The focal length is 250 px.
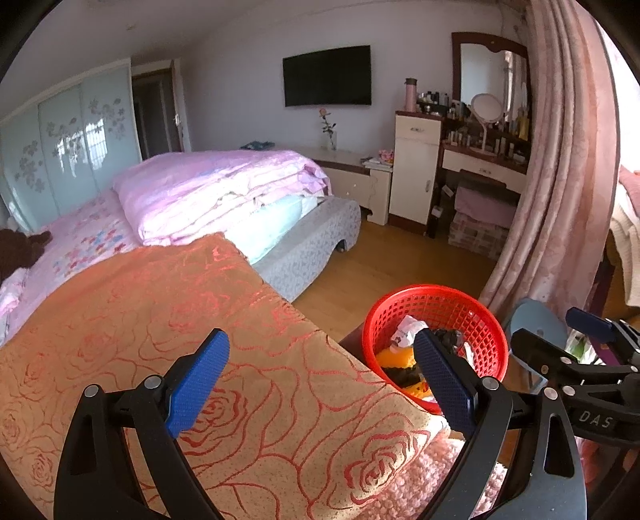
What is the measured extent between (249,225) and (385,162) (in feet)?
3.444

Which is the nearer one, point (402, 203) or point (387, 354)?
point (387, 354)

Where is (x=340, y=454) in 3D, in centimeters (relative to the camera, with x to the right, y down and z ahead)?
(1.5, 13.7, 14.1)

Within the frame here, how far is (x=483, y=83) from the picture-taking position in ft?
3.329

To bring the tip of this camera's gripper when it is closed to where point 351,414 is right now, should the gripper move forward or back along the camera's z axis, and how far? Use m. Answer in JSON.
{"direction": "forward", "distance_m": 0.038}

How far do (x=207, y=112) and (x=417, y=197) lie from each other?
3.213 meters

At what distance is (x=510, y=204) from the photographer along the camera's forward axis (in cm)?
113.5

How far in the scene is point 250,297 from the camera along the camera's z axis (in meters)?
0.280

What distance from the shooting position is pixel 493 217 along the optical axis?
121.1 centimetres

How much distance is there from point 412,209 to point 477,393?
1573 mm

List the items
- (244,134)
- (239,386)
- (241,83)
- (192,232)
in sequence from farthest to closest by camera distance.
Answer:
(244,134) → (241,83) → (192,232) → (239,386)

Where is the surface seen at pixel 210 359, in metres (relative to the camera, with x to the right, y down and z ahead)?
(-0.046, 0.039, 0.091)

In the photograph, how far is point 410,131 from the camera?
1.200 metres

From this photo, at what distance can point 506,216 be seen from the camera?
1160 mm

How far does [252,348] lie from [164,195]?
0.721 meters

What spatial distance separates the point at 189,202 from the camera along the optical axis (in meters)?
0.687

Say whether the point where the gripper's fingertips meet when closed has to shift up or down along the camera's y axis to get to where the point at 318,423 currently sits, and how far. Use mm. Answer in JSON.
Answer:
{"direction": "down", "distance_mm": 87}

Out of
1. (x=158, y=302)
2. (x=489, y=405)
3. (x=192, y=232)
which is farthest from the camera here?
(x=192, y=232)

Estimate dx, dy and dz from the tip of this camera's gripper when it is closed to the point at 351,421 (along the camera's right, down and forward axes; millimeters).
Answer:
(24, 85, 33)

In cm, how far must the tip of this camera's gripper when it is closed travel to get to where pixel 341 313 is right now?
92.6

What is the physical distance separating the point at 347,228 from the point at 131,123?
132.02 inches

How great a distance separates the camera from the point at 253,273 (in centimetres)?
32.0

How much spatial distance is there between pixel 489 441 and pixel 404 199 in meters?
1.599

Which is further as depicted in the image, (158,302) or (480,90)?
(480,90)

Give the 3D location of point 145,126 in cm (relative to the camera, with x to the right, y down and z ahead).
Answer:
(-254.1, -203.0, 247.4)

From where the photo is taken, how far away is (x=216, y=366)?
0.095m

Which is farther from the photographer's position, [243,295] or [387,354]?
[387,354]
